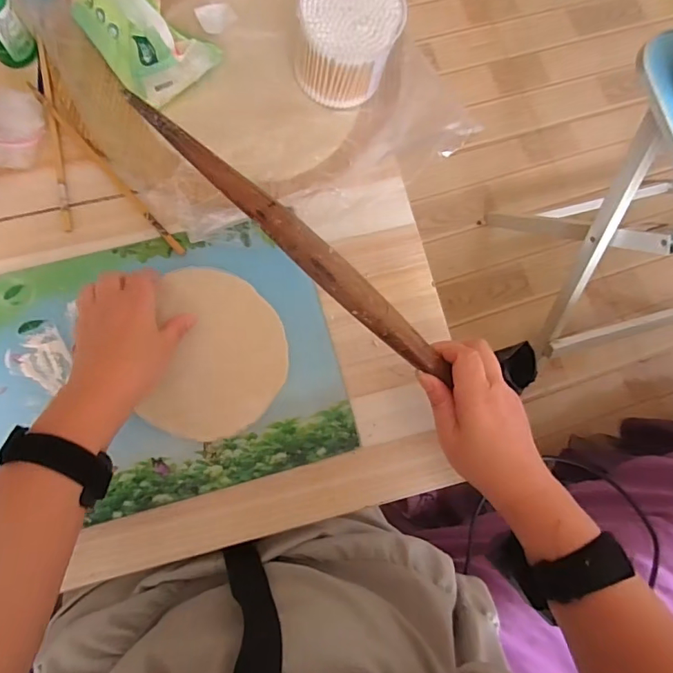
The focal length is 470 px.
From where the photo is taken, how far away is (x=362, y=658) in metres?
0.305

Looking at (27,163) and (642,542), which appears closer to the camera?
(27,163)

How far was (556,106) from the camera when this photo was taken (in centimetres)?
127.3

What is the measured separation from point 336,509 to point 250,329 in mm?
185

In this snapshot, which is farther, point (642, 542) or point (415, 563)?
point (642, 542)

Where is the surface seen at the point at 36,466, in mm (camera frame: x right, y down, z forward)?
(-179, 77, 266)

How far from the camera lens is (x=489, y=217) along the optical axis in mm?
1142

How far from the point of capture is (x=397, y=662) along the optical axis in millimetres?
317

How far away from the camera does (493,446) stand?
13.83 inches

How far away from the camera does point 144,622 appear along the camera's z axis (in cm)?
38.7

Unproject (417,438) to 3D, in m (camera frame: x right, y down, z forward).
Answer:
(0.075, 0.099, 0.456)

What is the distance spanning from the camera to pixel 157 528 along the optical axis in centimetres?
41.3

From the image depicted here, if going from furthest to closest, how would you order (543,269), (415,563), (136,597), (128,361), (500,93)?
1. (500,93)
2. (543,269)
3. (415,563)
4. (136,597)
5. (128,361)

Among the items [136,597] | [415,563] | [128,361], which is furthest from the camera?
[415,563]

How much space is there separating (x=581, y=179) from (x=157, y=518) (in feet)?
3.928

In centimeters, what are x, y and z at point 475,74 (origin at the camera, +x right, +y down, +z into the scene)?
(33.6, -64.2, 122.7)

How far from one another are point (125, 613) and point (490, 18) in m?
1.469

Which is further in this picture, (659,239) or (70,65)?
(659,239)

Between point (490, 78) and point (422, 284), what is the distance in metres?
0.989

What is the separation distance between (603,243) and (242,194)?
711 mm

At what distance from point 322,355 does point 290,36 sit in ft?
1.060

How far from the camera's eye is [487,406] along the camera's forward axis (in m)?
0.353

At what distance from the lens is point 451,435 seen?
1.190ft
